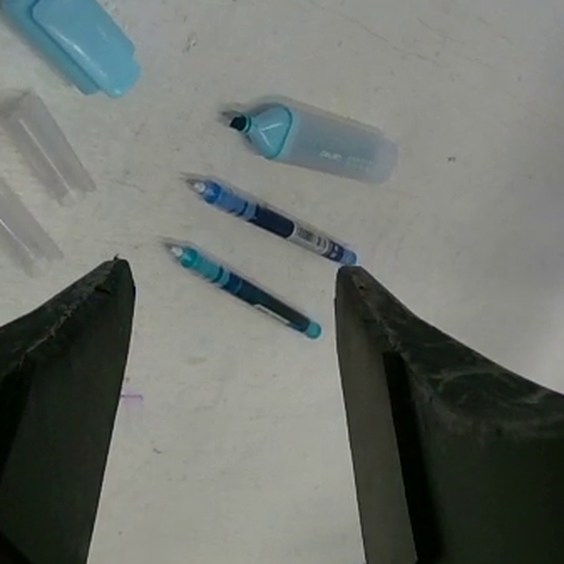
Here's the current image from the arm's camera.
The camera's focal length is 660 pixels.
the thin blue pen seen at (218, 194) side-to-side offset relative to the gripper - left 1.1 cm
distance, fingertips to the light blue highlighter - 10.2 cm
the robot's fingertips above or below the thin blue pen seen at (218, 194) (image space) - below
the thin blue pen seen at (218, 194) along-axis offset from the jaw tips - 9.4 cm
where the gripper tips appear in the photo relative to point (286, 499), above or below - above
